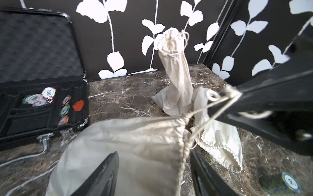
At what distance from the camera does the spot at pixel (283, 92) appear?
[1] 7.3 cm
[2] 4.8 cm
[1]
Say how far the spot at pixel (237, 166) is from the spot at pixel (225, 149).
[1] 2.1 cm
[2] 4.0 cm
[2]
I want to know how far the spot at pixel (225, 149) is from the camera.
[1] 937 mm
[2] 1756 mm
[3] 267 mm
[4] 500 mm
[3]
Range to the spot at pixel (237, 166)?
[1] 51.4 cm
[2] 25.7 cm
[2]
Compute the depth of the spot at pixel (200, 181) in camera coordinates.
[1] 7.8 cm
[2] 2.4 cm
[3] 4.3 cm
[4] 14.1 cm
[1]
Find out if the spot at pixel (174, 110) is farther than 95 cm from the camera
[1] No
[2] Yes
[1]
